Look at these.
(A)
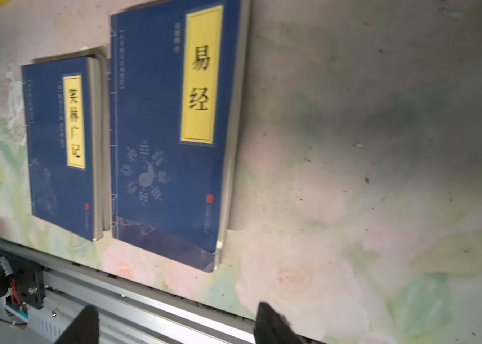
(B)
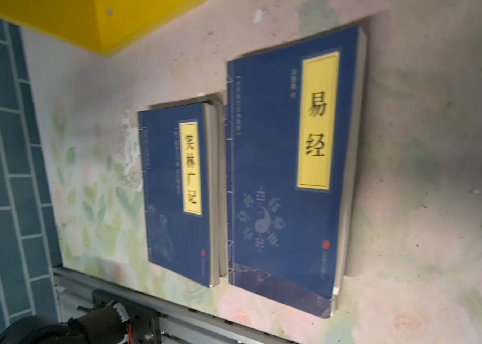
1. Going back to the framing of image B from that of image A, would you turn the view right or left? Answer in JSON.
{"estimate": "left"}
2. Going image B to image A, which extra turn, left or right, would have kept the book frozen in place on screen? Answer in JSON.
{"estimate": "left"}
